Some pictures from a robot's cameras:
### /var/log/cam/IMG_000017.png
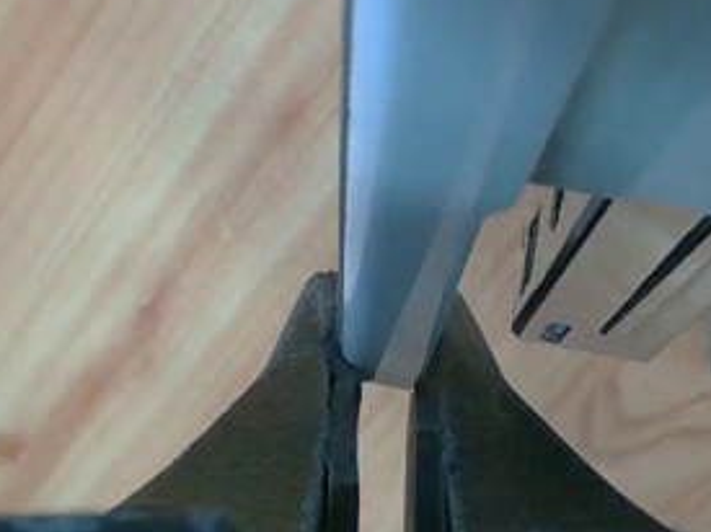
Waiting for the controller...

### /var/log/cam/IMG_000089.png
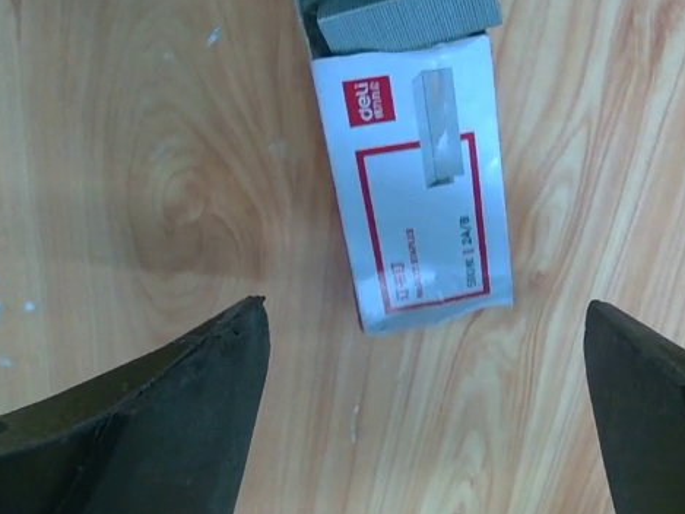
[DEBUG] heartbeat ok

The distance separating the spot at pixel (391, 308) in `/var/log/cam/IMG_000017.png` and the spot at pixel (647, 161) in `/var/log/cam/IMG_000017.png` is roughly one inch.
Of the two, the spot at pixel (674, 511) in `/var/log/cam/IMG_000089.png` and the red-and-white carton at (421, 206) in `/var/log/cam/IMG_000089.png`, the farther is the red-and-white carton at (421, 206) in `/var/log/cam/IMG_000089.png`.
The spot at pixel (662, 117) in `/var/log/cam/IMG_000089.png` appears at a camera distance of six inches.
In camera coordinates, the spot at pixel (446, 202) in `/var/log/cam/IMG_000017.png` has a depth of three inches.
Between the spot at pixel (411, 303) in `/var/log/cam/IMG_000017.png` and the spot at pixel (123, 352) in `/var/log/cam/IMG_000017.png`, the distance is six inches.
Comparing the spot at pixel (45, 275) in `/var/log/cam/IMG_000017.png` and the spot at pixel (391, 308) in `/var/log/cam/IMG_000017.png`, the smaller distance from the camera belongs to the spot at pixel (391, 308) in `/var/log/cam/IMG_000017.png`.
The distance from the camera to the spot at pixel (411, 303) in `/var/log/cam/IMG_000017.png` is four inches.
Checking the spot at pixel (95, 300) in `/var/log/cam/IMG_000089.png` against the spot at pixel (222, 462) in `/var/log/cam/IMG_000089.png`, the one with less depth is the spot at pixel (222, 462) in `/var/log/cam/IMG_000089.png`.
